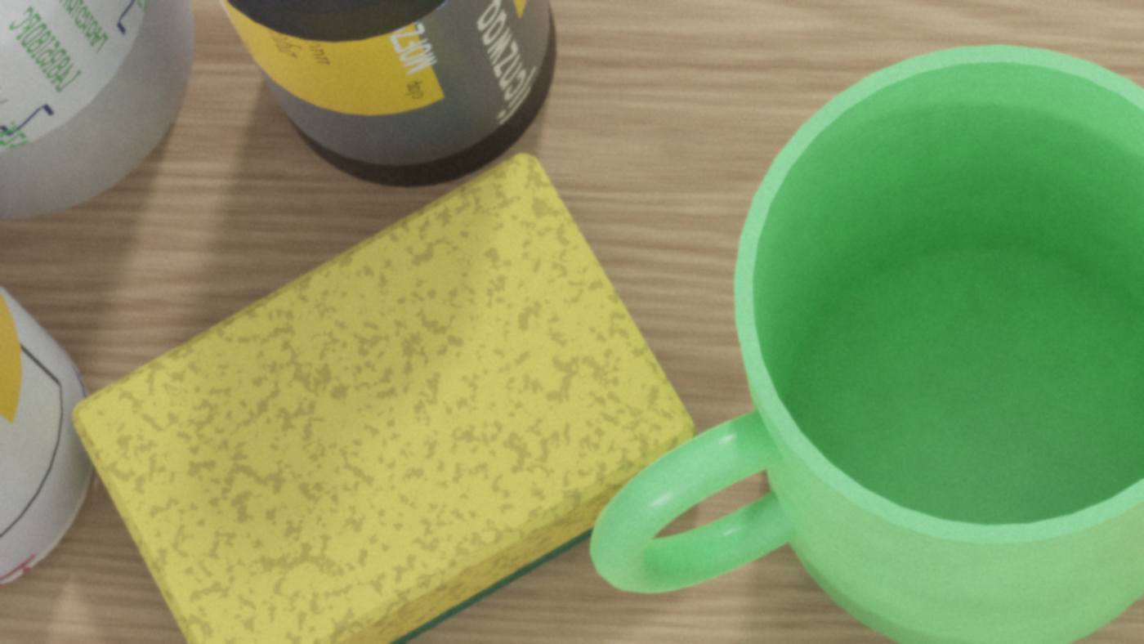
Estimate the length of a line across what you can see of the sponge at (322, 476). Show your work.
Physical size ≈ 10.5 cm
Opposite edges: (152, 573), (624, 306)
Apparent size = √((624 − 152)² + (573 − 306)²) = 542 px
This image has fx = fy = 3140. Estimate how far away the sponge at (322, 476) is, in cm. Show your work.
Distance = focal length × physical size ÷ apparent size = 3140 × 10.5 ÷ 542 = 60.8 cm
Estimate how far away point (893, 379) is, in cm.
62.8
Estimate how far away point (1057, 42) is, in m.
0.648
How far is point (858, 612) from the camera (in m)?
0.611
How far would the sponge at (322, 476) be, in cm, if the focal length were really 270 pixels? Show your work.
Distance = focal length × physical size ÷ apparent size = 270 × 10.5 ÷ 542 = 5.2 cm
